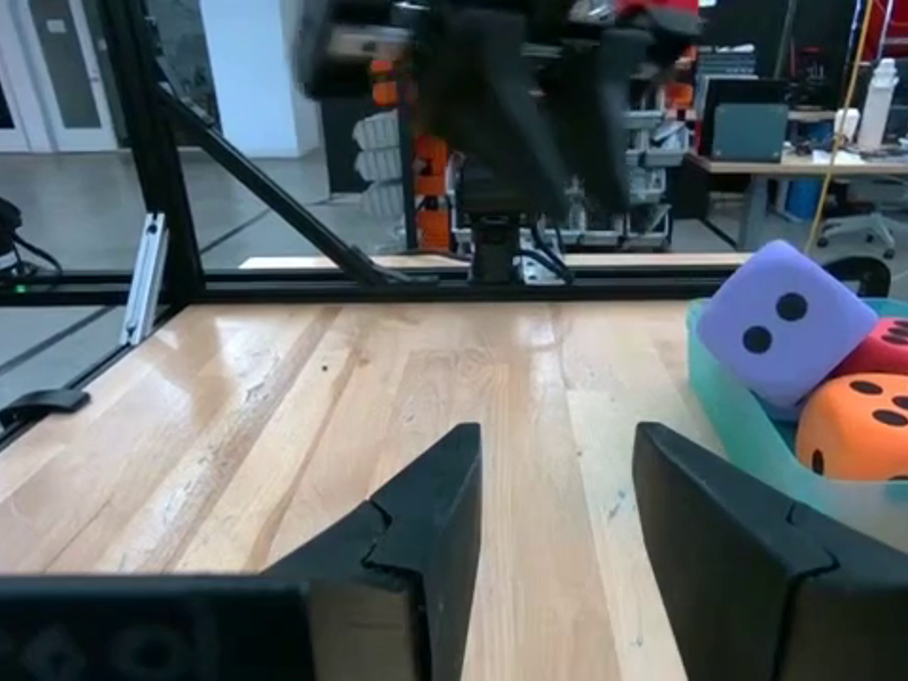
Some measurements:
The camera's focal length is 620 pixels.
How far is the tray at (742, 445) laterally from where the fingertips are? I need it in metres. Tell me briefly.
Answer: Maybe 0.147 m to the right.
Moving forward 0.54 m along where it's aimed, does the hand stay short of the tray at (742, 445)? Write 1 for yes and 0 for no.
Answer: 0
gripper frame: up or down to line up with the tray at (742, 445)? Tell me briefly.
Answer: It's down.
